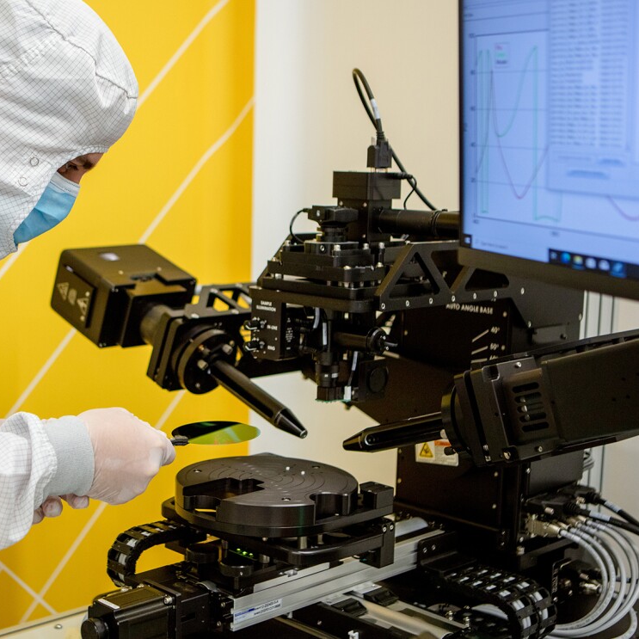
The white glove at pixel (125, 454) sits 1.53 metres from the camera.
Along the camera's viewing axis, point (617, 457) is 2.18 metres out.
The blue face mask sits 1.60 metres from the camera.
